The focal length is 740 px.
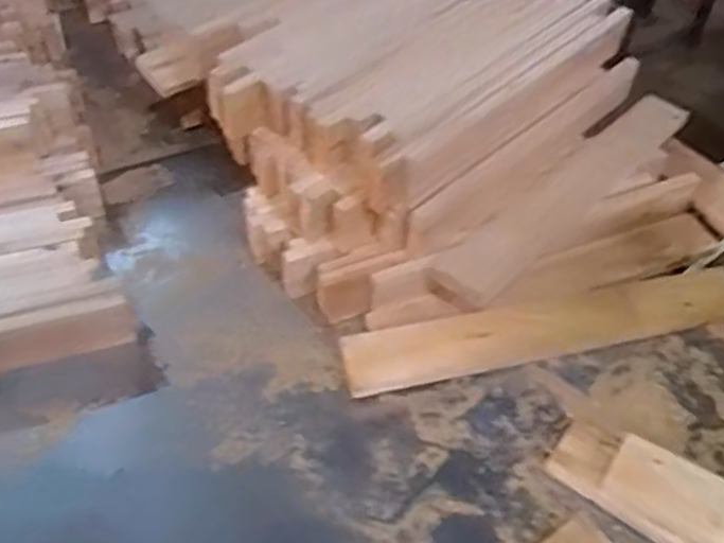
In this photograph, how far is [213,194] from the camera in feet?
3.62

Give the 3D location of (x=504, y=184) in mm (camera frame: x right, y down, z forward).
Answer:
(187, -115, 974)

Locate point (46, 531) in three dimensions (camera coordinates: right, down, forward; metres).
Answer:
(-0.304, 0.251, 0.713)

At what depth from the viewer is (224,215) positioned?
1073mm

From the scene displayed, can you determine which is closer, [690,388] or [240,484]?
[240,484]

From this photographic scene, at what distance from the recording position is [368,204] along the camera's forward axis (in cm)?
84.8

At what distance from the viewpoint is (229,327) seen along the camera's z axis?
90.6 centimetres

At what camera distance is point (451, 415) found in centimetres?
81.6

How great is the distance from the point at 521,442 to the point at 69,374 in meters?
0.51

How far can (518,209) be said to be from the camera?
37.18 inches

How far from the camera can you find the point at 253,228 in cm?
94.4

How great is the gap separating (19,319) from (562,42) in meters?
0.77

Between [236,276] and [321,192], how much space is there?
178 millimetres

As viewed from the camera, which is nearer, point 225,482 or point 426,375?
point 225,482

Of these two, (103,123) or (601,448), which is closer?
(601,448)

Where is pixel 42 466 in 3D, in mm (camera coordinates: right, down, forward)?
(-326, 199, 756)

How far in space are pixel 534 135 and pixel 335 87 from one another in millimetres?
283

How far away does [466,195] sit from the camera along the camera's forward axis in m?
0.92

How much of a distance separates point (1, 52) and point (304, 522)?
0.84 metres

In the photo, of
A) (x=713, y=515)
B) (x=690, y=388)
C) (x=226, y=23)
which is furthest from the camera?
(x=226, y=23)

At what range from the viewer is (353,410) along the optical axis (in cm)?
80.8

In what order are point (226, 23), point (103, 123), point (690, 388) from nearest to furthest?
point (690, 388)
point (226, 23)
point (103, 123)

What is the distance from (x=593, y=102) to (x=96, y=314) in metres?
0.75
